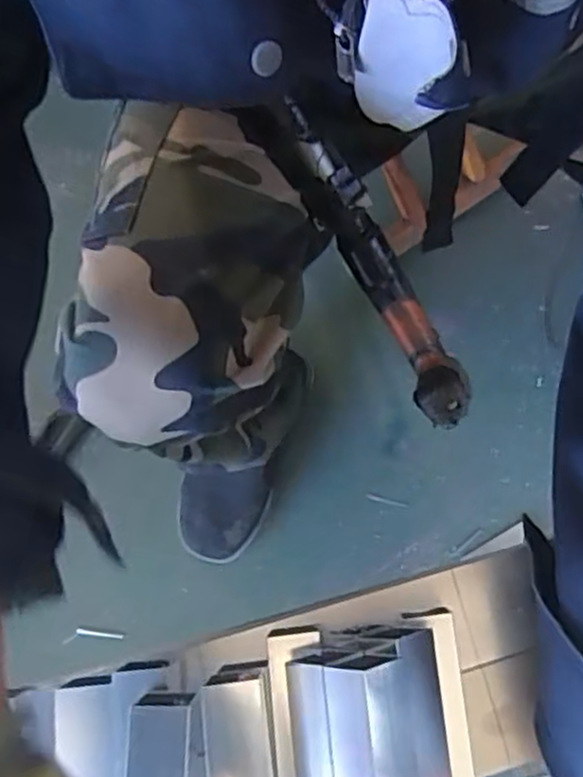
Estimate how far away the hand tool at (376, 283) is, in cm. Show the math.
Opposite edges: (285, 101), (459, 423)
Real span across the line of sight ≈ 26.8 cm
Span in pixels = √((459 - 285)² + (423 - 101)²) = 366 px
Focal length ≈ 740 px
Depth = focal length × real span / span in pixels = 740 × 26.8 / 366 = 54.2 cm
